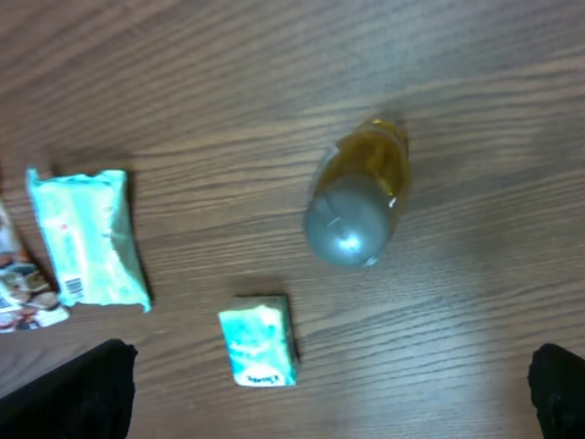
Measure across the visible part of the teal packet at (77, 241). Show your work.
Real size ≈ 6.7 cm
Endpoints: (48, 247), (132, 232)
Apparent size = sqrt((132 - 48)^2 + (247 - 232)^2) = 85 px
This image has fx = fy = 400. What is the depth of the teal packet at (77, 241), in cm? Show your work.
Distance = focal length * real size / apparent size = 400 * 6.7 / 85 = 31.5 cm
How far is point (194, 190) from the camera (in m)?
0.320
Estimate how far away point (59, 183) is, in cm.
30.1
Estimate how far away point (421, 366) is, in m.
0.335
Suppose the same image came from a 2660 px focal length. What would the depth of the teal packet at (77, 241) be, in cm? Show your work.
Distance = focal length * real size / apparent size = 2660 * 6.7 / 85 = 209.7 cm
